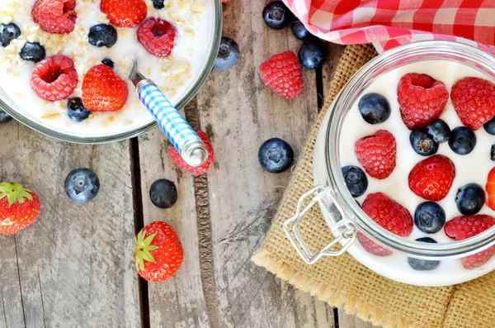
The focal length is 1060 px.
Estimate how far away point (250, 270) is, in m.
0.48
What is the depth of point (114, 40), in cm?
43.7
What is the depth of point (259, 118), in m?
0.48
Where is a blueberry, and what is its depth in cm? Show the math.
Position in the image: (82, 185)
Opposite edges: (65, 192), (98, 179)
Size in pixels = √((98 − 65)² + (192 − 179)²) = 35 px
True size ≈ 1.6 cm
Depth = focal length × true size ÷ size in pixels = 1060 × 1.6 ÷ 35 = 48.5 cm
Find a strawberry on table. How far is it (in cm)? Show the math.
Position in the image: (157, 252)
Opposite edges: (157, 281), (158, 221)
Size in pixels = √((158 − 157)² + (281 − 221)²) = 60 px
True size ≈ 2.6 cm
Depth = focal length × true size ÷ size in pixels = 1060 × 2.6 ÷ 60 = 45.9 cm
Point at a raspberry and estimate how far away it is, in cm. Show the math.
Position in the image: (421, 99)
Opposite edges: (417, 128), (423, 74)
Size in pixels = √((423 − 417)² + (128 − 74)²) = 54 px
True size ≈ 2.1 cm
Depth = focal length × true size ÷ size in pixels = 1060 × 2.1 ÷ 54 = 41.2 cm
